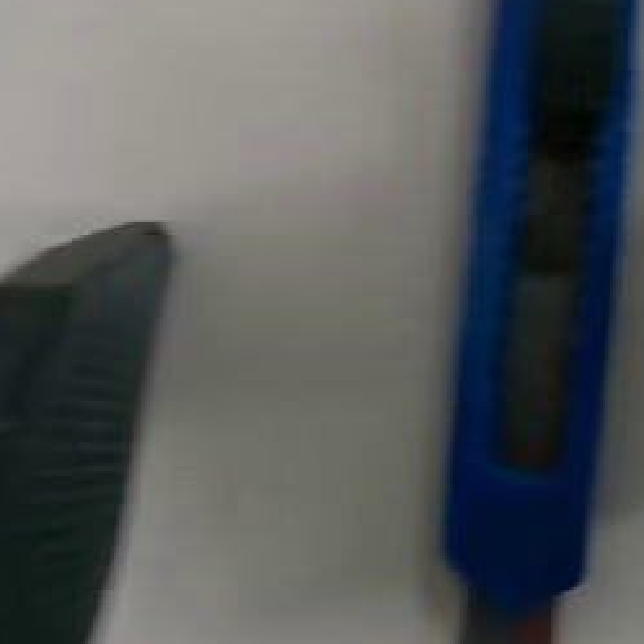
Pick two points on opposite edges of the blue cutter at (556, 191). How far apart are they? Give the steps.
Actual span ~ 1.4 cm
Edges: (478, 183), (622, 198)
Apparent span = sqrt((622 - 478)**2 + (198 - 183)**2) = 145 px
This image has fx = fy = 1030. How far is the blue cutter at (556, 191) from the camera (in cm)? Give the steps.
Distance = focal length * actual span / apparent span = 1030 * 1.4 / 145 = 9.9 cm
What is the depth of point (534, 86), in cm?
9.7
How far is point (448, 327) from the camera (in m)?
0.101
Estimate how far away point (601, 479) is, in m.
0.100
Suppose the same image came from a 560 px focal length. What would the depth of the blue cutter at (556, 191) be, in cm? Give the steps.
Distance = focal length * actual span / apparent span = 560 * 1.4 / 145 = 5.4 cm
